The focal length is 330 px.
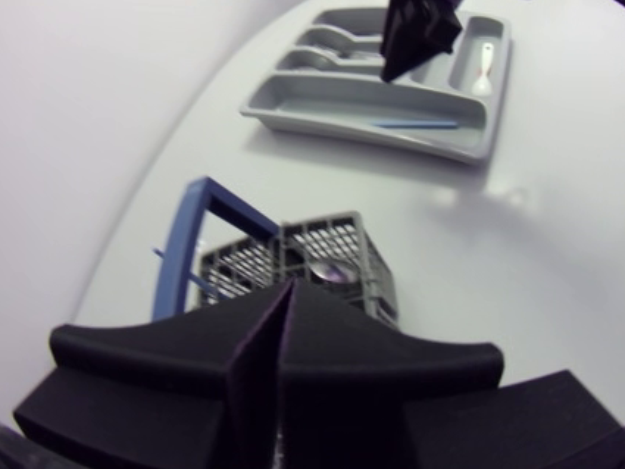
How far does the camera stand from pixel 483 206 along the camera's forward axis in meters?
0.315

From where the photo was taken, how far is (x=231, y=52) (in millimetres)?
740

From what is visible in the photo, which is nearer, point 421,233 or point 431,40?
point 431,40

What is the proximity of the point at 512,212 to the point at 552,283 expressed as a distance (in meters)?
0.085

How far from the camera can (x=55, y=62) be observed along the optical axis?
0.407 m

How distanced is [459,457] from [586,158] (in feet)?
1.298

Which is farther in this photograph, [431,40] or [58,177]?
[58,177]

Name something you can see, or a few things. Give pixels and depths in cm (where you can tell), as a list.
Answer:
- blue handle [183, 221]: 16.9 cm
- spoon [330, 271]

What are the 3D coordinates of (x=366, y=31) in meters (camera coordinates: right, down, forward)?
(0.101, -0.367, 0.521)

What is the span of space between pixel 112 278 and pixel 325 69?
1.745ft

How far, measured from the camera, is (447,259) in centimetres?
31.2

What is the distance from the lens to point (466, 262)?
30.1cm

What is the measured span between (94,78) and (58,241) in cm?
32.2

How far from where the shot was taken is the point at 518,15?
1.312 ft

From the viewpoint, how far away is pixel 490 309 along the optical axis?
0.895 ft

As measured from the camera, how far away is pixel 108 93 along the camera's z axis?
0.521 meters

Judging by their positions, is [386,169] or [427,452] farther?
[386,169]

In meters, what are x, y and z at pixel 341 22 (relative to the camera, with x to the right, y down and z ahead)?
(0.056, -0.396, 0.534)
